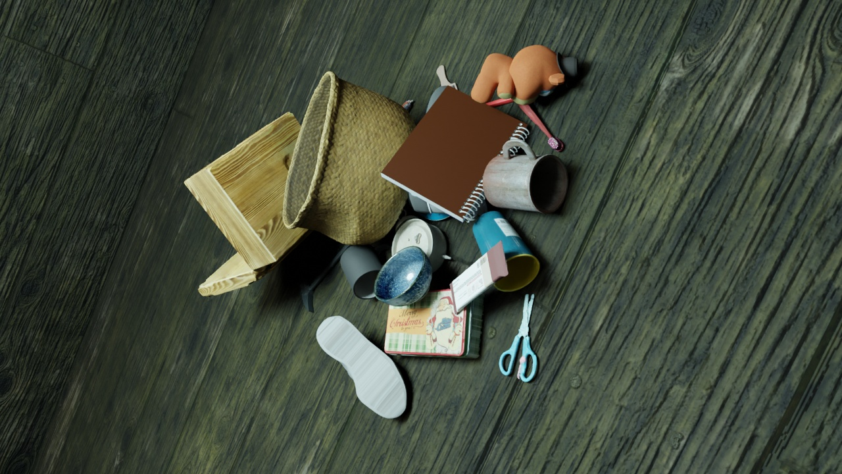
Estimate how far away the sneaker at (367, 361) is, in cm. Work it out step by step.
Edges: (328, 317), (400, 415)
True size across the line of sight ≈ 23.1 cm
Size in the image = √((400 - 328)² + (415 - 317)²) = 122 px
Focal length ≈ 600 px
Depth = focal length · true size / size in the image = 600 · 23.1 / 122 = 113.6 cm
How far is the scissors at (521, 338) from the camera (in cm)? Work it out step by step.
Edges: (534, 294), (501, 373)
True size across the line of sight ≈ 13.3 cm
Size in the image = √((534 - 501)² + (373 - 294)²) = 86 px
Depth = focal length · true size / size in the image = 600 · 13.3 / 86 = 92.8 cm
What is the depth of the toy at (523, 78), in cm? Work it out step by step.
Edges: (472, 88), (577, 66)
True size across the line of sight ≈ 17.8 cm
Size in the image = √((577 - 472)² + (88 - 66)²) = 107 px
Depth = focal length · true size / size in the image = 600 · 17.8 / 107 = 99.8 cm
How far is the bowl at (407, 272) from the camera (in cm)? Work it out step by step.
Edges: (405, 247), (404, 306)
True size across the line of sight ≈ 10.1 cm
Size in the image = √((405 - 404)² + (306 - 247)²) = 59 px
Depth = focal length · true size / size in the image = 600 · 10.1 / 59 = 102.7 cm
